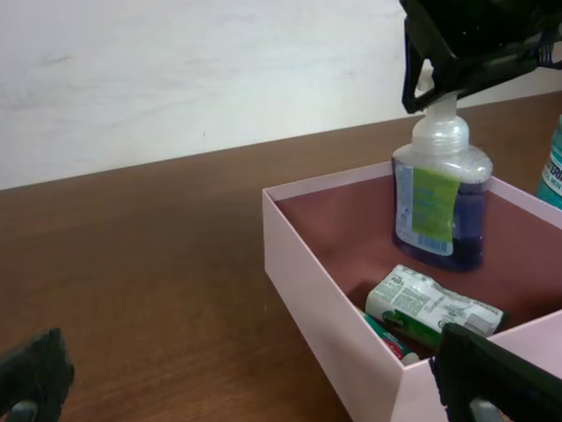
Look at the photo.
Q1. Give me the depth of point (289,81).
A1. 63.0 centimeters

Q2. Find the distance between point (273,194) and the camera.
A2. 33.2 centimeters

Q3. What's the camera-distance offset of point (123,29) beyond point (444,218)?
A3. 17.1 centimeters

